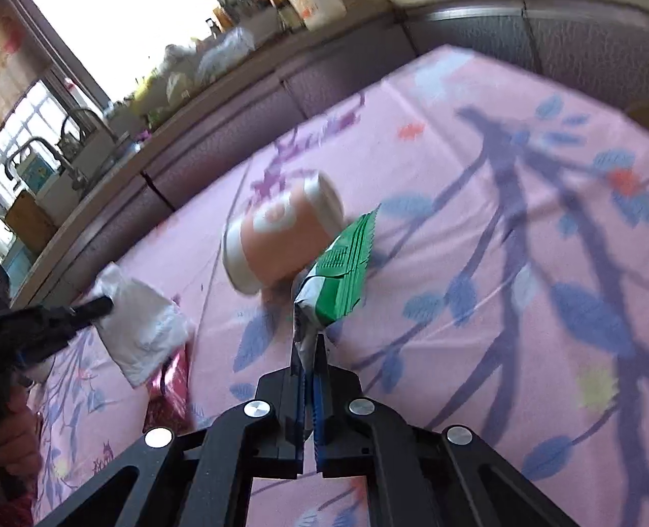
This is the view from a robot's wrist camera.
range the sink tap at (x=96, y=119) to the shiny pink-red foil wrapper at (x=173, y=391) - 107.9cm
less depth (the shiny pink-red foil wrapper at (x=173, y=391) vs the sink tap at (x=96, y=119)) - The shiny pink-red foil wrapper
distance camera to the surface at (x=292, y=12) - 77.5cm
